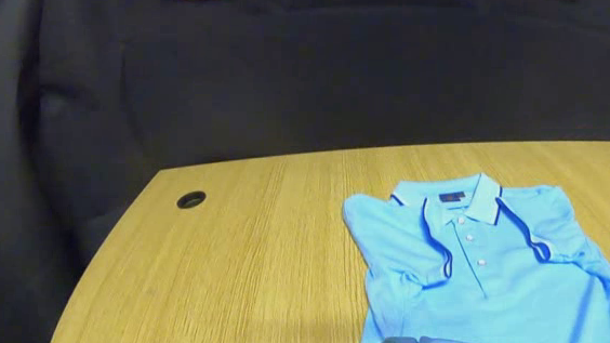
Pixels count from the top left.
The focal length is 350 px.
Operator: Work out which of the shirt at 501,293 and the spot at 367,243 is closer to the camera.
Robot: Closer: the shirt at 501,293
